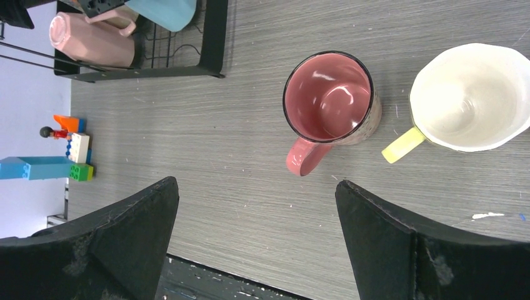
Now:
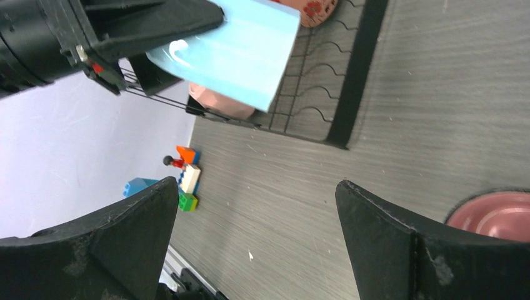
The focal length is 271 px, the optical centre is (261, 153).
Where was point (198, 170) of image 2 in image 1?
[87, 137]
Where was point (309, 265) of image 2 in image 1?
[211, 185]
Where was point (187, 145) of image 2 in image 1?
[68, 114]
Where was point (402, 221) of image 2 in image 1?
on the gripper
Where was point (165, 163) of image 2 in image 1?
[44, 135]
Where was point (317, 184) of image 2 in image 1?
[205, 114]
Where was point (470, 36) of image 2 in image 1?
out of view
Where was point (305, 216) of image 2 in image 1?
[200, 145]
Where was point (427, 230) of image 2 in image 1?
on the gripper
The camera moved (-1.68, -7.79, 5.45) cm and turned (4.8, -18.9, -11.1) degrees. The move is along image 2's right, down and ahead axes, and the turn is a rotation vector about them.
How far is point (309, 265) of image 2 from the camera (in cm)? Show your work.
In image 1: (211, 185)
Lens distortion: small
Without the rotation = (211, 185) rotated by (-4.8, 18.9, 11.1) degrees = (293, 206)
Disparity in y = 206 - 265 = -59 px
Pixels from centre = 206 - 153 = 53 px
Depth = (focal length × move down - pixels from centre × move ahead) / disparity = (271 × (-7.79) - 53 × 5.45) / (-59) = (-2111.09 - 288.85) / (-59) = -2399.94 / (-59) = 40.7 cm
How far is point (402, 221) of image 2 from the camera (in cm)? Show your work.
In image 1: it moves with the camera, so can't triangulate
Depth by eye ≈ 8.6 cm
